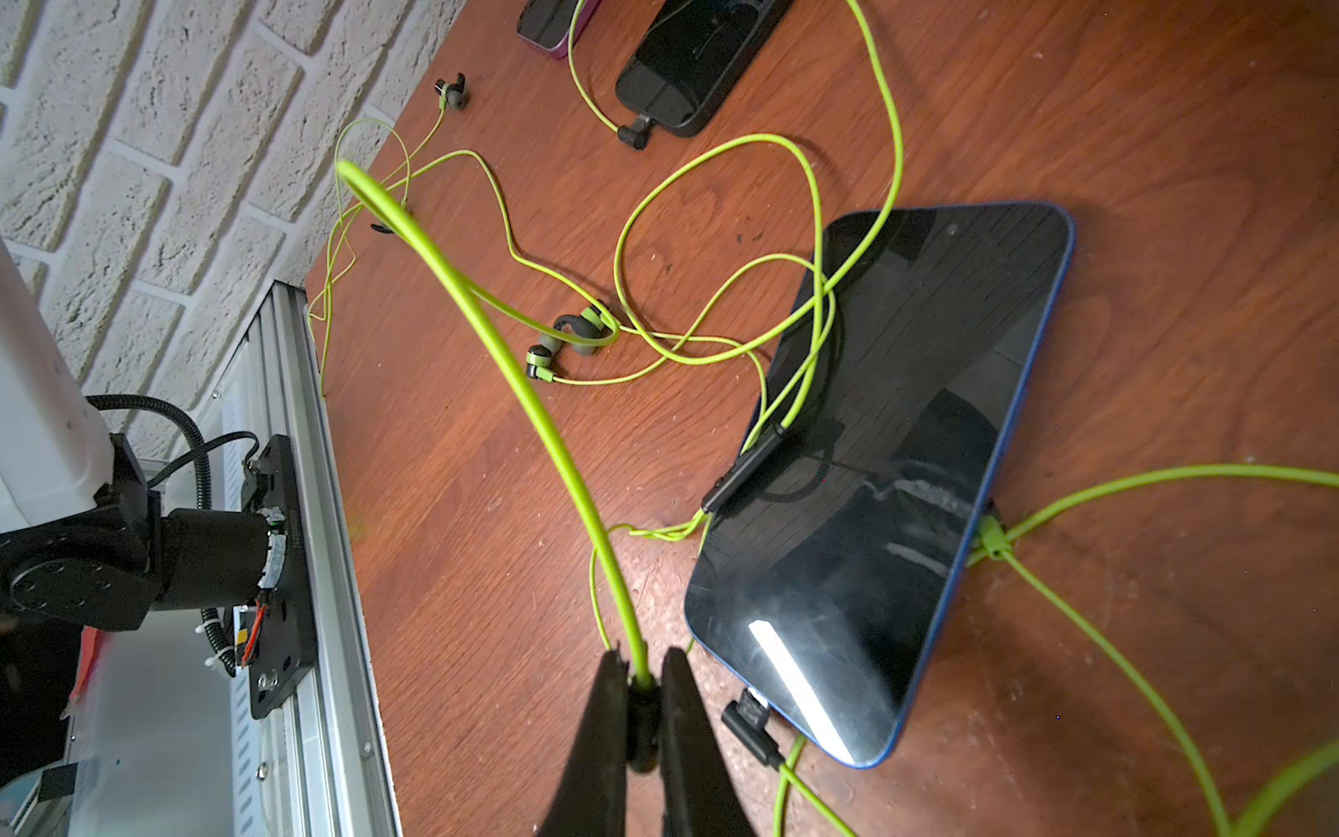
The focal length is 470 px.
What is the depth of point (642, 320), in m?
0.21
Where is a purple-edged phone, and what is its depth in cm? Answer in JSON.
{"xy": [551, 42], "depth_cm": 28.8}
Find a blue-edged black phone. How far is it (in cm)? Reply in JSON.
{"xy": [834, 547], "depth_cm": 13.3}
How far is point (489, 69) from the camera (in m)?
0.34
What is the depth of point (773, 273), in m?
0.17
